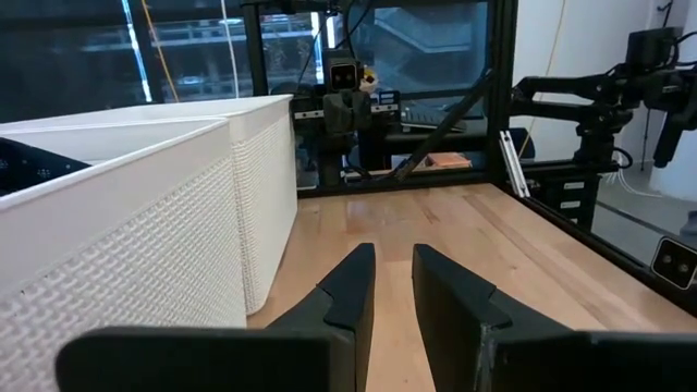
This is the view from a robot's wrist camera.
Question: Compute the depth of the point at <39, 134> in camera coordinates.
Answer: 31.3 centimeters

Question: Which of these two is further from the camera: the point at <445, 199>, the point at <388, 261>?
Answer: the point at <445, 199>

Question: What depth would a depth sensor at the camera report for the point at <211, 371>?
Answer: 3.6 centimeters

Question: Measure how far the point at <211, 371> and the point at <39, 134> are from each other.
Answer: 39.2 centimeters

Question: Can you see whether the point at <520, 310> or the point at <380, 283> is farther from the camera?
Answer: the point at <380, 283>

